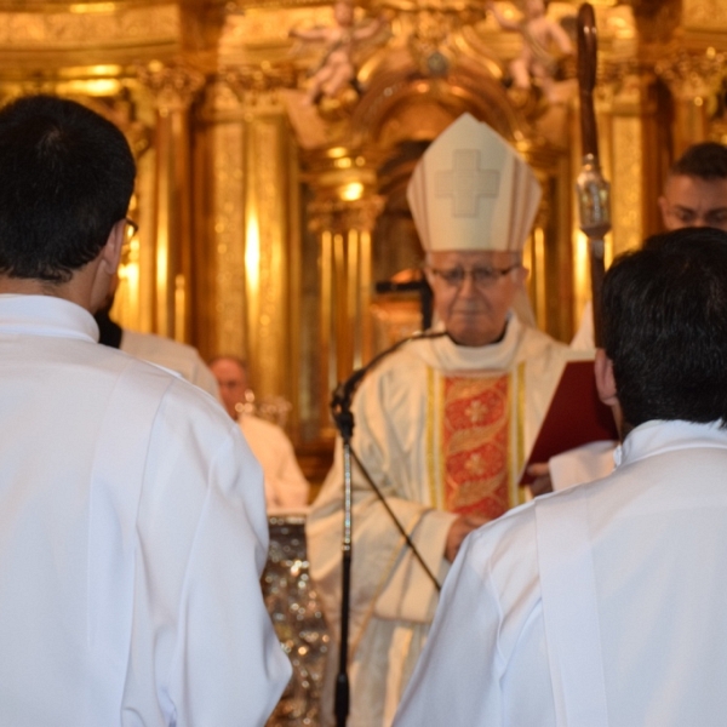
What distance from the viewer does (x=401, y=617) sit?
394 cm

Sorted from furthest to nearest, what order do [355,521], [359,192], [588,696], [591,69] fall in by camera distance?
[359,192] → [355,521] → [591,69] → [588,696]

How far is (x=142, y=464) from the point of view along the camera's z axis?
1993 millimetres

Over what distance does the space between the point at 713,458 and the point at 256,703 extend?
76 centimetres

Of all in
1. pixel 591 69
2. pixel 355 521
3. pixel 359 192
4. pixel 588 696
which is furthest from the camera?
pixel 359 192

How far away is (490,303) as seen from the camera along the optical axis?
4.23 metres

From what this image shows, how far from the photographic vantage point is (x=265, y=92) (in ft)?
32.7

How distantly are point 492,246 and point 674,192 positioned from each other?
2.02 feet

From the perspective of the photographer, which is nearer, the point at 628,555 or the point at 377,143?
the point at 628,555

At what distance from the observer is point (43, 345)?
206cm

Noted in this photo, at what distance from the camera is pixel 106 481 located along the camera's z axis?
1.99 metres

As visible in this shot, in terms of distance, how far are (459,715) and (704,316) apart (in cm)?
69

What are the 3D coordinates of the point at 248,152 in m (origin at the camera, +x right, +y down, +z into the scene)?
(-0.87, -1.60, 9.96)

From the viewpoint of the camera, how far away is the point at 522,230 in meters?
4.59

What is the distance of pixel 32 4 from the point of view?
9.93 metres

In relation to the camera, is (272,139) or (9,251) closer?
(9,251)

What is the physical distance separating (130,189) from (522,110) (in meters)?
7.79

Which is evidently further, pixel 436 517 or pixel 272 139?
pixel 272 139

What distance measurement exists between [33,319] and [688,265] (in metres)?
1.01

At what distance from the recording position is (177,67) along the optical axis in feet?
31.7

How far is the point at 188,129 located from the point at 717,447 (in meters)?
8.40

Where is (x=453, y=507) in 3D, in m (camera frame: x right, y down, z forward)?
(0.29, 0.46, 4.22)

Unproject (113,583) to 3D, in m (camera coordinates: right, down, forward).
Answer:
(-0.38, 0.33, 1.99)
